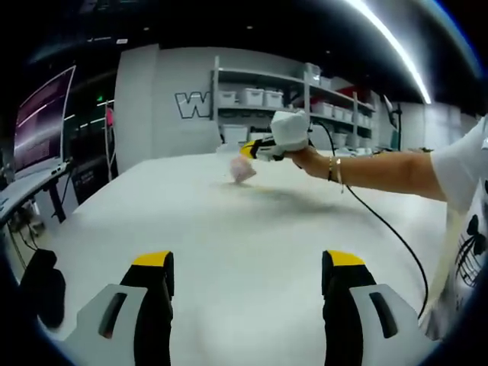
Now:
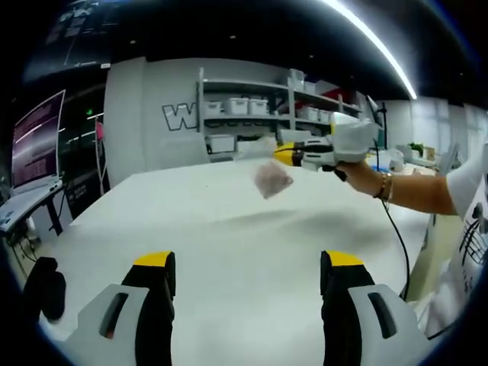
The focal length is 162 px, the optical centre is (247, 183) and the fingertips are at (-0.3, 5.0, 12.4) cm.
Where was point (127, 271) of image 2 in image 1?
[126, 271]
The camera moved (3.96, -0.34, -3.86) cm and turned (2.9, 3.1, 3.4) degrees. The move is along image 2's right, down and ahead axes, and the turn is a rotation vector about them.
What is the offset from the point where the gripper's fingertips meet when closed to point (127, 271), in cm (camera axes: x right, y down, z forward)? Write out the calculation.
Match in image 1: (126, 271)
Lens distortion: noticeable, but triangulation still works here
Corrected for the turn = (126, 271) rotated by (-2.9, -3.1, -3.4) degrees = (114, 294)
Disparity in y = 294 - 271 = 23 px
Pixels from centre = 294 - 183 = 111 px
Depth = (focal length * move down - pixels from centre * move ahead) / disparity = (162 * (-0.34) - 111 * (-3.86)) / 23 = (-55.08 - (-428.46)) / 23 = 373.38 / 23 = 16.2 cm
Right of the camera ≈ -17.7 cm
Down from the camera ≈ 12.9 cm
From the fingertips = (right, down, depth) - fingertips = (-17.7, 12.9, 16.2) - (-0.3, 5.0, 12.4) = (-17.4, 7.9, 3.8) cm
Between the fingers? no
